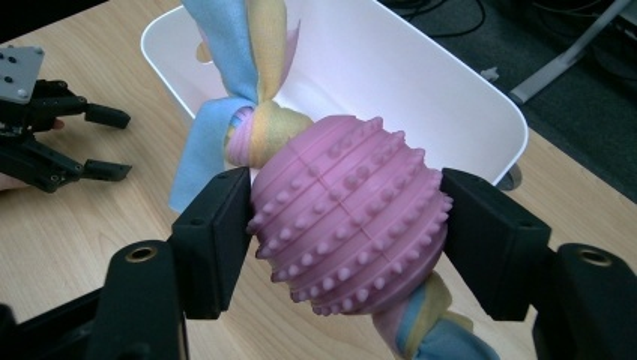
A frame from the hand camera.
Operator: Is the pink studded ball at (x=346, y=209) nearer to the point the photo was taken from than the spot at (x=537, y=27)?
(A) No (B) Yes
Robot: B
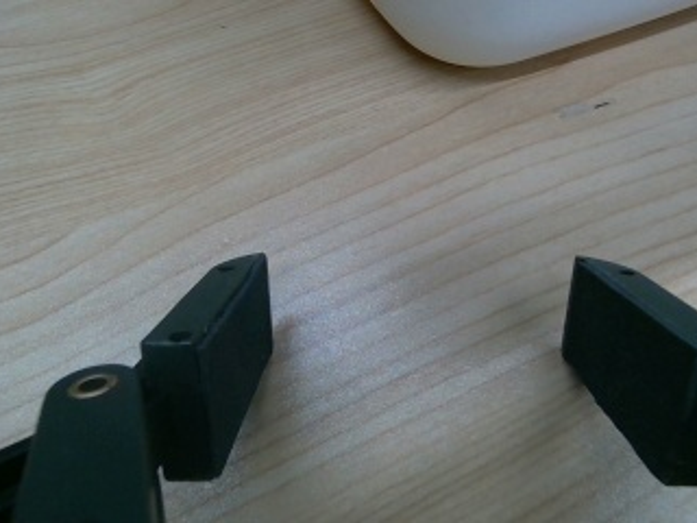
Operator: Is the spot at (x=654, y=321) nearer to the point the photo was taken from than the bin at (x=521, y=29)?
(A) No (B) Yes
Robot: B
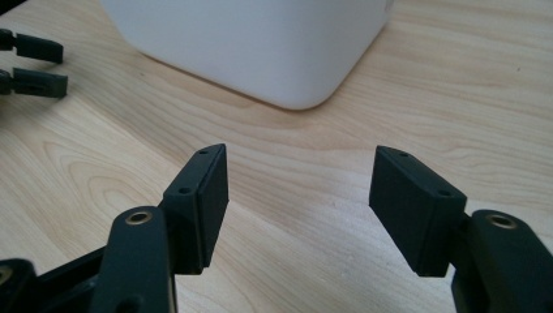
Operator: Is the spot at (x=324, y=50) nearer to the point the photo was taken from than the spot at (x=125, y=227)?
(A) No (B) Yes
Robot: A
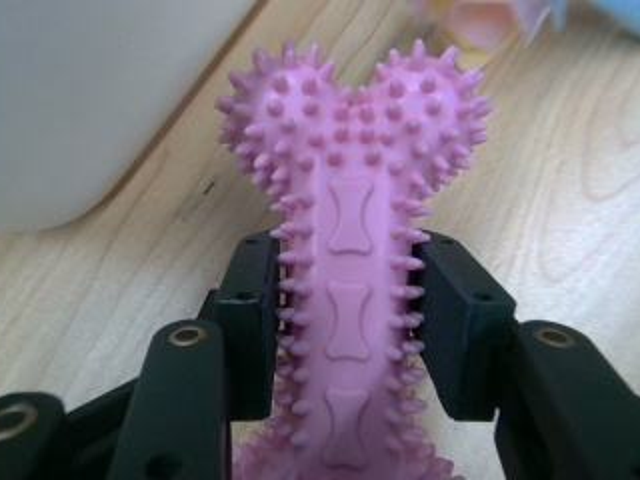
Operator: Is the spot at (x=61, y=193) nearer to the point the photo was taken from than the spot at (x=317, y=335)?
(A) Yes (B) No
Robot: B
